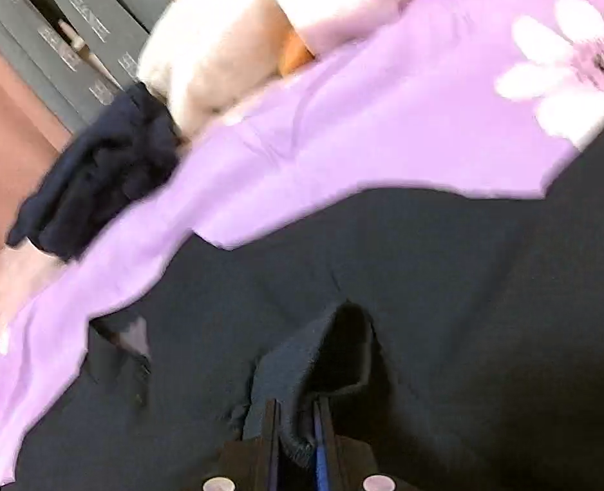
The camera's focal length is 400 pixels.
which farther the large dark navy jacket at (531, 308) or the spot at pixel (230, 423)	the spot at pixel (230, 423)
